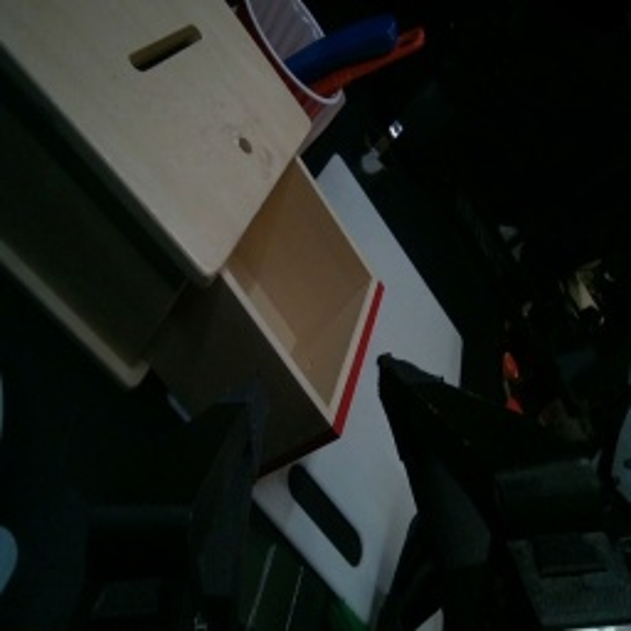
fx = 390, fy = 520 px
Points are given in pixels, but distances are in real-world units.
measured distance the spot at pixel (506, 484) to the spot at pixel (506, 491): 0.001 metres
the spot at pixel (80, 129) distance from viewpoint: 0.145 metres
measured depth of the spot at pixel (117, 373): 0.222 metres
